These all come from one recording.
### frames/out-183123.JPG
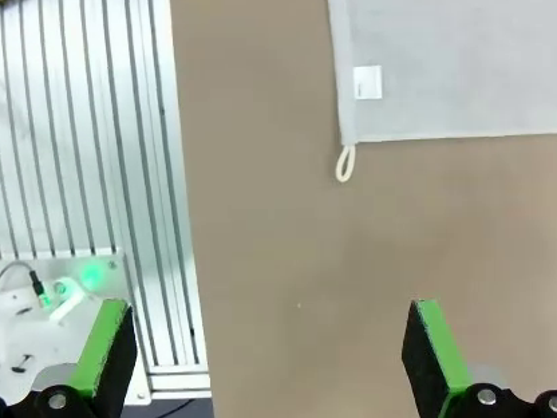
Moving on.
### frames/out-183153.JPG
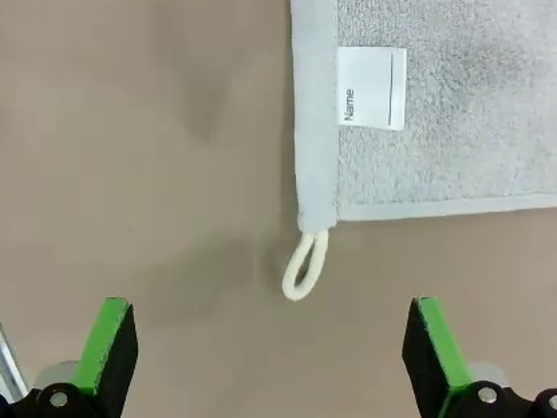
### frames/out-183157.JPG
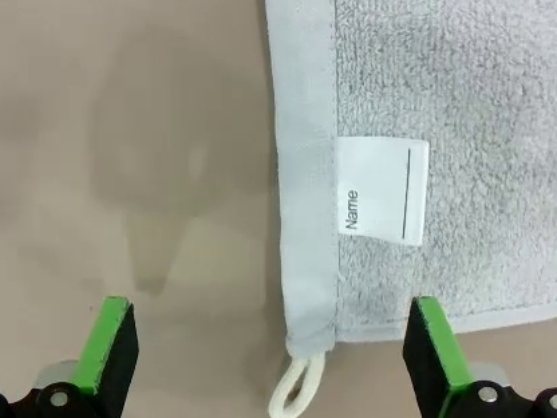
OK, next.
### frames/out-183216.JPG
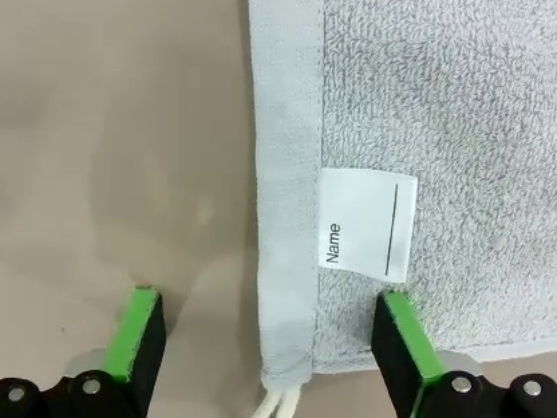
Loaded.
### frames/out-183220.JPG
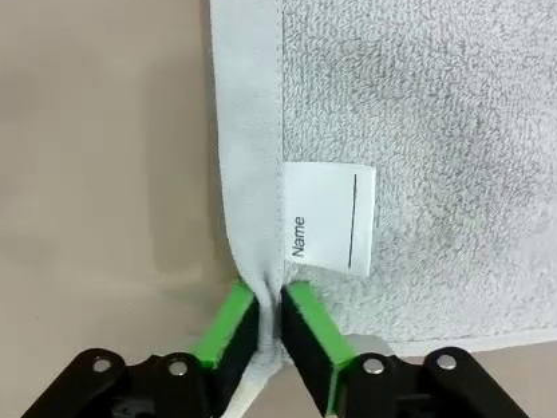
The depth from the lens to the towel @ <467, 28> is 12 centimeters.
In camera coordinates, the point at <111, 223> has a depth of 14 centimeters.
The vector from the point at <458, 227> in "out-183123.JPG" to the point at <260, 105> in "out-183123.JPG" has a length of 24 centimeters.
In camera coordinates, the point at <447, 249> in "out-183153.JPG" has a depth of 22 centimeters.
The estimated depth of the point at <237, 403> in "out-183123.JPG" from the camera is 53 centimeters.
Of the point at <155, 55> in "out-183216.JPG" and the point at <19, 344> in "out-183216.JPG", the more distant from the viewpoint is the point at <19, 344> in "out-183216.JPG".
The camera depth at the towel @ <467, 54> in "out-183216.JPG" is 12 centimeters.
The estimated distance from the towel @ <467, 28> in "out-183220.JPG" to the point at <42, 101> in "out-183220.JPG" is 12 centimeters.
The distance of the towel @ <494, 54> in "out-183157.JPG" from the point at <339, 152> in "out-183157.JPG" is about 5 centimeters.
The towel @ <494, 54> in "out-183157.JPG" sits 13 centimeters from the camera.
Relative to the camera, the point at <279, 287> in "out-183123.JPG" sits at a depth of 49 centimeters.
